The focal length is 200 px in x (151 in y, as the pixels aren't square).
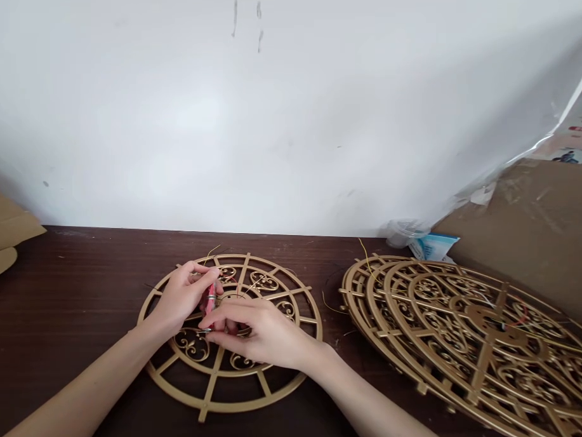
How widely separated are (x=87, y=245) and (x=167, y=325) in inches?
12.49

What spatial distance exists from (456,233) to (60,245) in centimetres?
86.5

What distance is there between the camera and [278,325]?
20.5 cm

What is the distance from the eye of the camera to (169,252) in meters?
0.365

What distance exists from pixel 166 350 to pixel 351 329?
0.266 m

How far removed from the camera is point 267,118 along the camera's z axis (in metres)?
0.315

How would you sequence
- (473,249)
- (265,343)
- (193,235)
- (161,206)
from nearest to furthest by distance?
(265,343), (161,206), (193,235), (473,249)

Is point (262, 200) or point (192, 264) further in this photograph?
point (262, 200)

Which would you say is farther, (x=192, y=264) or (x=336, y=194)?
(x=336, y=194)

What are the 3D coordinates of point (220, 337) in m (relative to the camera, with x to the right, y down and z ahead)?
(-0.078, 0.175, 0.209)

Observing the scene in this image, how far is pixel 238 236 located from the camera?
1.548 feet

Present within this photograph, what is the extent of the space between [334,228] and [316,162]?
9.51 inches

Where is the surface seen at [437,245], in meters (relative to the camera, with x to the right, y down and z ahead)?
(0.320, 0.082, 0.539)

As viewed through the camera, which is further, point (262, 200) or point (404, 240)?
point (404, 240)

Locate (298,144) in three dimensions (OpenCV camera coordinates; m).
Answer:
(0.009, -0.158, 0.341)

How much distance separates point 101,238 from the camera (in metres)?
0.354

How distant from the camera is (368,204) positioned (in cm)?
49.1

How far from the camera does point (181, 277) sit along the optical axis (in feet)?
0.811

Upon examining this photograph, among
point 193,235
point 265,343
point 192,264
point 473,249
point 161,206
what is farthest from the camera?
point 473,249

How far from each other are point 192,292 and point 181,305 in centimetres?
2.3

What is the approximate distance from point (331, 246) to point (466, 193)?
31.6cm

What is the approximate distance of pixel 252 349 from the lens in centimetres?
19.7

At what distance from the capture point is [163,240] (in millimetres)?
394
